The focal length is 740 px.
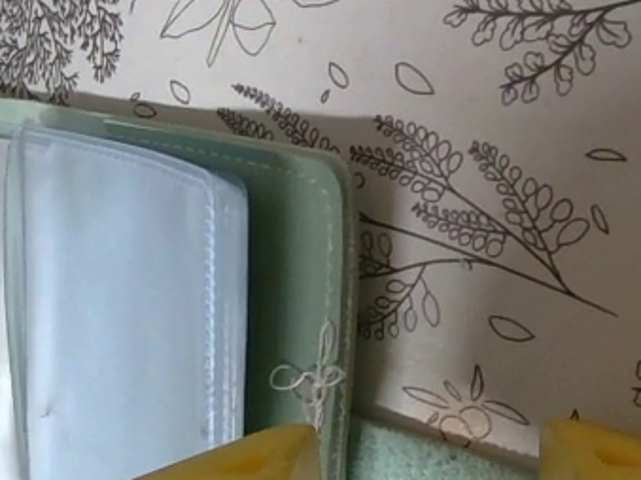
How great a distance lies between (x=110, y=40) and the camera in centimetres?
14.1

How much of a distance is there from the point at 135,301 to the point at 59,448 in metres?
0.044

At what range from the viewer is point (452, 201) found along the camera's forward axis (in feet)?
0.332

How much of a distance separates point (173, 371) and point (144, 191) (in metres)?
0.031

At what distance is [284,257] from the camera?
11.8 centimetres

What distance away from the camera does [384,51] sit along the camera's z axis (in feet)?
0.340

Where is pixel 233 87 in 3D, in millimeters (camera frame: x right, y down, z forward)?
(-14, -25, 123)

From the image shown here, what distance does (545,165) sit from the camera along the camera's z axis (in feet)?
0.300

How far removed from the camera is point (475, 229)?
0.327ft

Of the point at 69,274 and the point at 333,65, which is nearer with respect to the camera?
the point at 333,65

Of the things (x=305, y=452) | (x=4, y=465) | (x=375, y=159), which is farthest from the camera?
(x=4, y=465)

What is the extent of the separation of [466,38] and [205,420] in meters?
0.075

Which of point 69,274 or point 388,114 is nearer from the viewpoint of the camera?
point 388,114

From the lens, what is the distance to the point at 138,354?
137 millimetres

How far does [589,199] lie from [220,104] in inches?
2.55

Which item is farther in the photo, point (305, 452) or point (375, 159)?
point (375, 159)

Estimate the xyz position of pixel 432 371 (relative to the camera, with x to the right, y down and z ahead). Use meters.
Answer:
(0.016, 0.019, 0.108)

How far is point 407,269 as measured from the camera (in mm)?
108

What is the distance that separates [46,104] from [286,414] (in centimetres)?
7.9

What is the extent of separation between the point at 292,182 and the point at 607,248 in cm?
4.9

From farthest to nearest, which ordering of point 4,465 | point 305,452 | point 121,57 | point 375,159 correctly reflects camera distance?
1. point 4,465
2. point 121,57
3. point 375,159
4. point 305,452

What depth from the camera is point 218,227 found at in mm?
117

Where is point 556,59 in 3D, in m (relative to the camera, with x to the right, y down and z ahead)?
(0.029, -0.023, 0.088)
